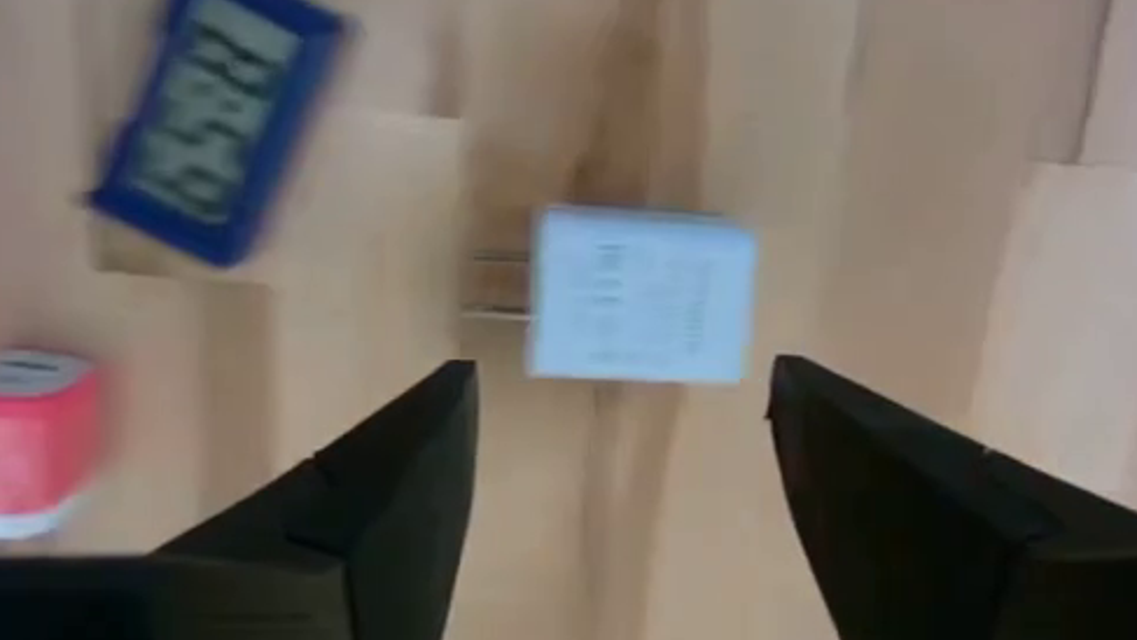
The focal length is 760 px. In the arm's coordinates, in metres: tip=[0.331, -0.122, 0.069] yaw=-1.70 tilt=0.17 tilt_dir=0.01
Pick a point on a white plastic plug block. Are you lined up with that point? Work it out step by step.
White plastic plug block: pixel (640, 295)
Spot straight below the gripper: (622, 299)
Error right in the image ≈ 0.004 m
Error up in the image ≈ 0.001 m
Image right, in the arm's axes = (cos(yaw), sin(yaw)) = (cos(-1.70), sin(-1.70)) = (-0.129, -0.992)
Image up, in the arm's axes = (-sin(yaw), cos(yaw)) = (0.992, -0.129)
Move = error right · image right + error up · image up = 0.004 · (-0.129, -0.992) + 0.001 · (0.992, -0.129) = (0.000, -0.004) m
Goal = tip + move = (0.331, -0.122) + (0.000, -0.004) = (0.331, -0.126) m
Length of the move = √(0.000² + (-0.004)²) = 0.004 m
Lined up (within 0.02 m)? 0.004 < 0.02, so yes
